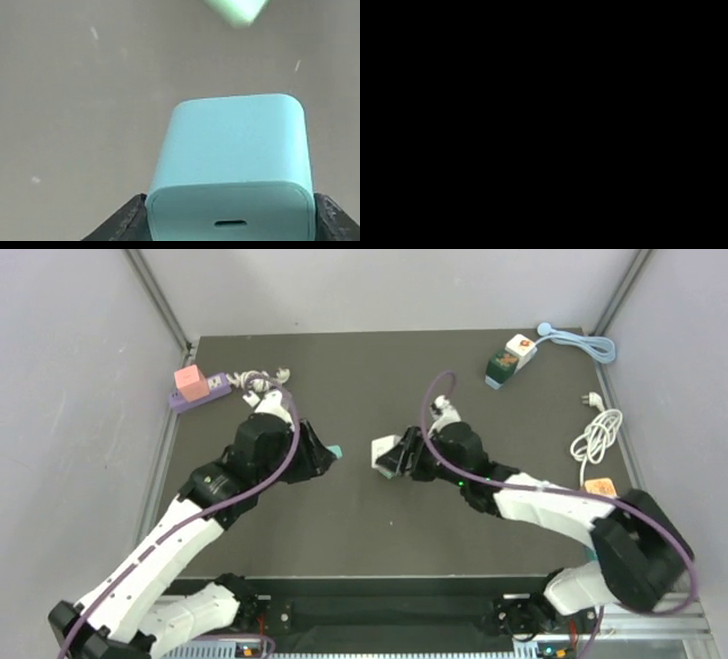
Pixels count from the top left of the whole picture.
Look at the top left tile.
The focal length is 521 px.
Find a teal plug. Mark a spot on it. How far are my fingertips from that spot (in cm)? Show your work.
Where the fingertips would meet: pixel (231, 207), depth ~ 14.9 cm
Teal plug: pixel (231, 181), depth ~ 12.5 cm
Forward = object depth - fingertip depth = 12.5 - 14.9 = -2.4 cm
Right of the fingertips ~ 0.0 cm
Down from the fingertips ~ -0.9 cm
Distance = sqrt(forward**2 + right**2 + down**2) = sqrt((-2.4)**2 + 0.0**2 + (-0.9)**2) = 2.6 cm
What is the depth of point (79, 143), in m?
0.310
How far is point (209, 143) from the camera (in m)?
0.142
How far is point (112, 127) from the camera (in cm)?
31.9
